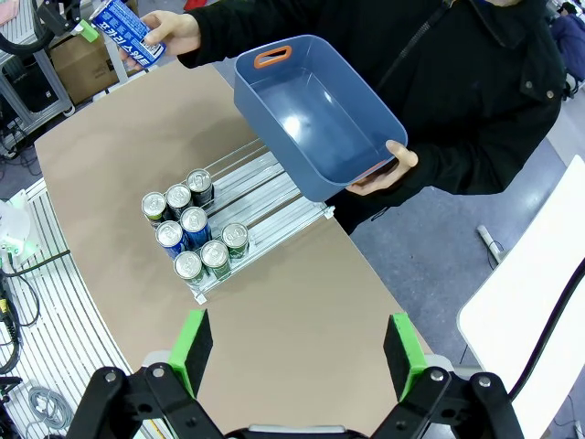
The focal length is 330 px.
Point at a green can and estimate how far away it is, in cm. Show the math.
Location: (214, 251)
Endpoints: (203, 261), (228, 258)
Size in the image = sqrt((228 - 203)^2 + (261 - 258)^2) = 25 px
True size ≈ 4.6 cm
Depth = focal length * true size / size in the image = 330 * 4.6 / 25 = 60.7 cm
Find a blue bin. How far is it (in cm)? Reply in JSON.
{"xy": [322, 121], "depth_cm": 60.1}
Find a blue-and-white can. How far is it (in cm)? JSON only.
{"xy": [114, 18], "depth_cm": 35.4}
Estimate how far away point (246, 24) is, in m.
0.529
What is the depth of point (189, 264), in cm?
57.9
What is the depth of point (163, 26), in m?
0.416
